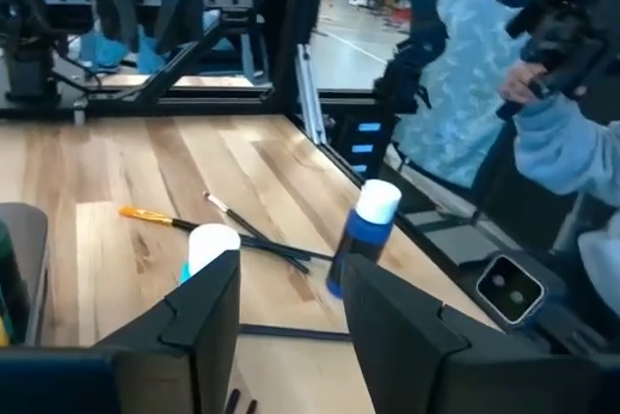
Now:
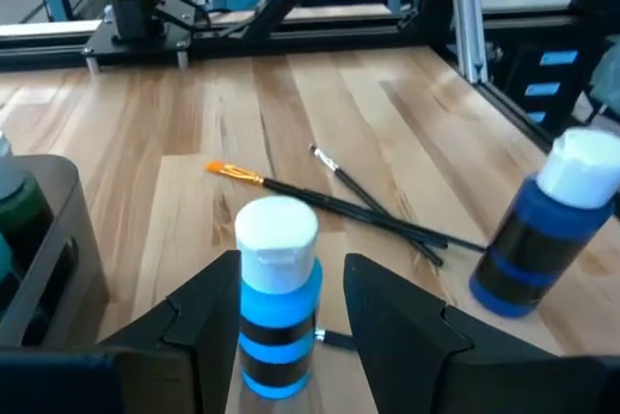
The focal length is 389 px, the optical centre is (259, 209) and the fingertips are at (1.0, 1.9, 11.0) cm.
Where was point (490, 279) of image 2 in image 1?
[337, 276]
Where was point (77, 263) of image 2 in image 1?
[47, 291]
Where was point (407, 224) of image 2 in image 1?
[282, 245]
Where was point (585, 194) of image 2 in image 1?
[380, 215]
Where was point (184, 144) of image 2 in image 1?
[95, 193]
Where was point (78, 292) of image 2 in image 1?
[47, 316]
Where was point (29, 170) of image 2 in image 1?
[2, 215]
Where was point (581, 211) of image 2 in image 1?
[379, 225]
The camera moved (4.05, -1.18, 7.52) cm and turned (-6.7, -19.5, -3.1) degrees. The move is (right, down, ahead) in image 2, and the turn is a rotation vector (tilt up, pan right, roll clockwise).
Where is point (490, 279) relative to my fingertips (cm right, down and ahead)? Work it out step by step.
Match in image 1: (337, 276)
Lens distortion: small
Without the rotation = (337, 276) rotated by (6.7, 19.5, 3.1) degrees = (486, 244)
Disparity in y = 244 - 279 = -35 px
Pixels from centre = 244 - 209 = 35 px
Depth = (focal length * move down - pixels from centre * move ahead) / disparity = (389 * (-1.18) - 35 * 7.52) / (-35) = (-459.02 - 263.2) / (-35) = -722.22 / (-35) = 20.6 cm
Right of the camera ≈ 12.4 cm
Down from the camera ≈ 3.8 cm
From the fingertips = (right, down, depth) - fingertips = (12.4, 3.8, 20.6) - (1.0, 1.9, 11.0) = (11.4, 1.9, 9.6) cm
Between the fingers? no
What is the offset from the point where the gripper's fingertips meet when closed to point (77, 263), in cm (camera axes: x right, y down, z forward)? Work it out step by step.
Match in image 1: (47, 291)
Lens distortion: small
Without the rotation = (47, 291) rotated by (6.7, 19.5, 3.1) degrees = (196, 231)
Disparity in x = 196 - 77 = 119 px
Pixels from centre = 196 - 259 = -63 px
Depth = (focal length * move right - pixels from centre * move ahead) / disparity = (389 * 4.05 - (-63) * 7.52) / 119 = (1575.45 - (-473.76)) / 119 = 2049.21 / 119 = 17.2 cm
Right of the camera = (x - centre x) * depth / focal length = (77 - 259) * 17.2 / 389 = -8.0 cm
Down from the camera = (y - centre y) * depth / focal length = (263 - 209) * 17.2 / 389 = 2.4 cm
From the fingertips = (right, down, depth) - fingertips = (-8.0, 2.4, 17.2) - (1.0, 1.9, 11.0) = (-9.0, 0.5, 6.2) cm
Between the fingers? no
